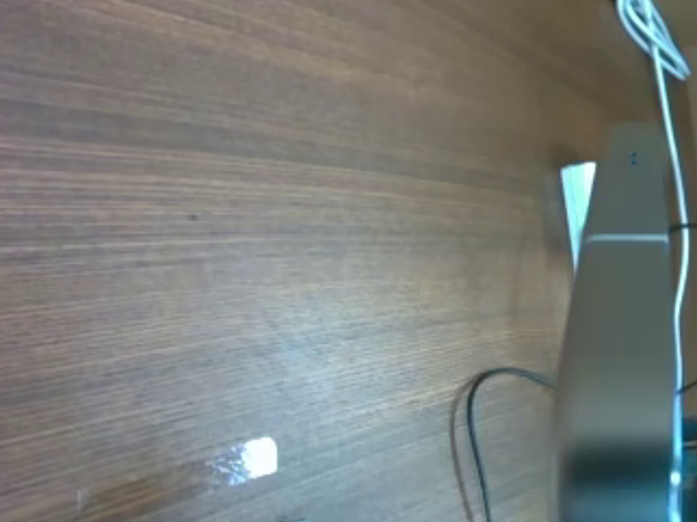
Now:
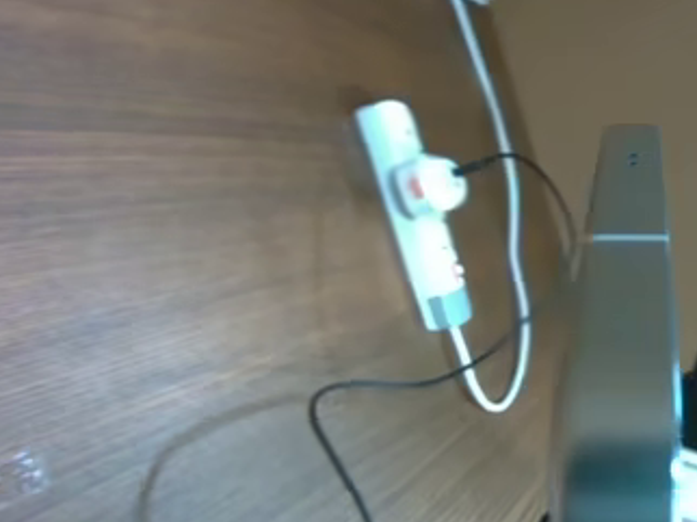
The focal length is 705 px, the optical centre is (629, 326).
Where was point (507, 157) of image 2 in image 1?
[685, 227]
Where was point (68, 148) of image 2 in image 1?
[339, 181]
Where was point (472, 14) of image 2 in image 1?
[670, 86]
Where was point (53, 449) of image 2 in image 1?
[284, 439]
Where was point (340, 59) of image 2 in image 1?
[556, 121]
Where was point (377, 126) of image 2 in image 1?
[577, 184]
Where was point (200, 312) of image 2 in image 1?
[411, 336]
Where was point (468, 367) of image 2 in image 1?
hidden
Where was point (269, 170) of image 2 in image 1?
[484, 215]
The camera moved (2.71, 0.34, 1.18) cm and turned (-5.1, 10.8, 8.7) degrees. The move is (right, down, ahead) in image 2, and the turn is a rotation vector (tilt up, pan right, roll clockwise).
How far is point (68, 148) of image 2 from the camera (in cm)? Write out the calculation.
Same point in image 1: (339, 181)
Lens distortion: too large to triangulate
Depth ≈ 34.7 cm
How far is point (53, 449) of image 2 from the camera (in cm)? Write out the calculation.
Same point in image 1: (284, 439)
Lens distortion: too large to triangulate
Depth ≈ 31.0 cm
